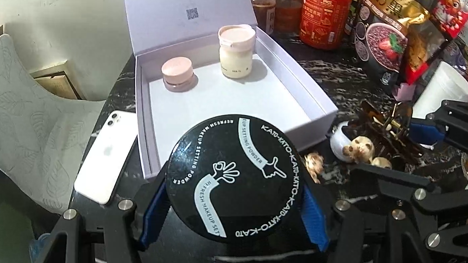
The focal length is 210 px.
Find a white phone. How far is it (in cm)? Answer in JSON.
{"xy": [106, 158], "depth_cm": 23.7}
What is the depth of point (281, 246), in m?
0.17
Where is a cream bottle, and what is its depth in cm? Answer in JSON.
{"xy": [236, 52], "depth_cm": 30.2}
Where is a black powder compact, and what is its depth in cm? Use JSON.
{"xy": [233, 178], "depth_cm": 9.1}
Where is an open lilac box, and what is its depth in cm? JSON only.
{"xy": [312, 108], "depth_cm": 27.0}
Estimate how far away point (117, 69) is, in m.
0.67
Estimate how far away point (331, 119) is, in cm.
22.9
